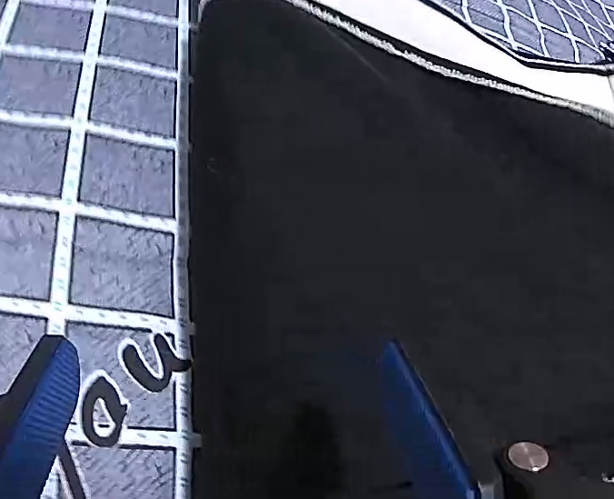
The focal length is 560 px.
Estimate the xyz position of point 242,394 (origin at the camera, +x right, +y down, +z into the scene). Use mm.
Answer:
(-20, 47, 175)

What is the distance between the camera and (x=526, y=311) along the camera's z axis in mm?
228

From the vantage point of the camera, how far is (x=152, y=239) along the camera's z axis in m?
0.196

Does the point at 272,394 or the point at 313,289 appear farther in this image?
the point at 313,289

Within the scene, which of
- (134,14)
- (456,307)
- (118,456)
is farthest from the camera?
(134,14)

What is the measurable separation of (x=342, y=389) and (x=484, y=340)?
0.066 m

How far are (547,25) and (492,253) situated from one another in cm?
30.0

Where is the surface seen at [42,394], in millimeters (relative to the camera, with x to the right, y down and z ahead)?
(-47, 27, 90)

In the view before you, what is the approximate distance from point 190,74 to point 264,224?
0.090 metres

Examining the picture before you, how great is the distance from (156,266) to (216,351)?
0.038m

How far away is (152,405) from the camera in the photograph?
171 millimetres

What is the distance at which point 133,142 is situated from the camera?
21.2 cm

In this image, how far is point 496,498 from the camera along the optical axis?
0.244 ft

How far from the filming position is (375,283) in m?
0.207

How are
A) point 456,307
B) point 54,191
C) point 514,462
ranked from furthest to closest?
point 456,307
point 54,191
point 514,462

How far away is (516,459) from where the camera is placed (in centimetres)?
8.0

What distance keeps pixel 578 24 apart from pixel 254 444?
1.584 feet

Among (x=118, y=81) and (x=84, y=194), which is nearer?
(x=84, y=194)

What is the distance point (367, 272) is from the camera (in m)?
0.208

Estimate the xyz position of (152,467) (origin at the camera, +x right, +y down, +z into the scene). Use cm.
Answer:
(-4.7, 6.9, 16.2)

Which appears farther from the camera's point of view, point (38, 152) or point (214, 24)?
point (214, 24)

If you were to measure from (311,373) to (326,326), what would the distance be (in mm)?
18

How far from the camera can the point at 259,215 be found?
20.3cm
